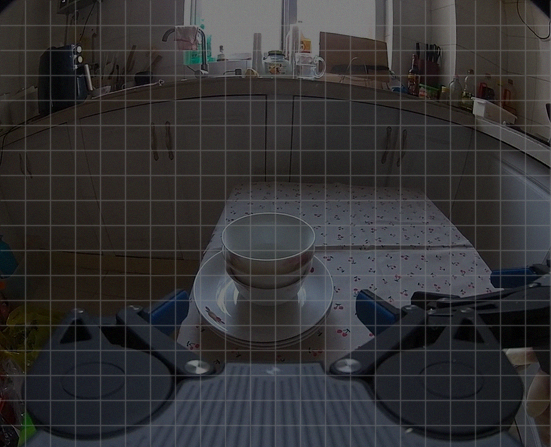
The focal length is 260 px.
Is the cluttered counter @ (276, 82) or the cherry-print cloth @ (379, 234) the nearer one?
The cherry-print cloth.
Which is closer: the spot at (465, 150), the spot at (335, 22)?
The spot at (465, 150).
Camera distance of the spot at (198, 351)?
28.4 centimetres.
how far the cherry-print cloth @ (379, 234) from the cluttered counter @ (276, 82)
53.8 centimetres.
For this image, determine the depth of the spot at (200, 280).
33.0 centimetres.
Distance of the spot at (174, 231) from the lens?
103.9 centimetres.
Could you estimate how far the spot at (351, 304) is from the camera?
35.0 centimetres.
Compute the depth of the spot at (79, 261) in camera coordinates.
112.9 centimetres.
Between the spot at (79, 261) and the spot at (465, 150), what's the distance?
199.1 centimetres.
